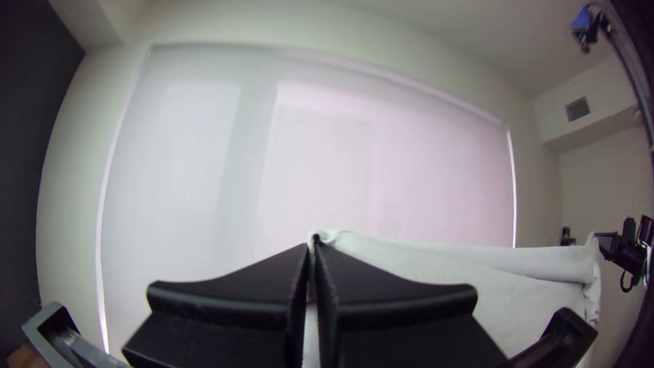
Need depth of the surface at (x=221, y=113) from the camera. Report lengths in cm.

roughly 70.2 centimeters

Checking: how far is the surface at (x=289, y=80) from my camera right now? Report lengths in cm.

roughly 75.5 centimeters

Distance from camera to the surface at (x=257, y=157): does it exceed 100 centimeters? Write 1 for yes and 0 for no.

0

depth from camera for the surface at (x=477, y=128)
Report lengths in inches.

roughly 34.4 inches

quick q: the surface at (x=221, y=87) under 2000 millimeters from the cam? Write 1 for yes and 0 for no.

1

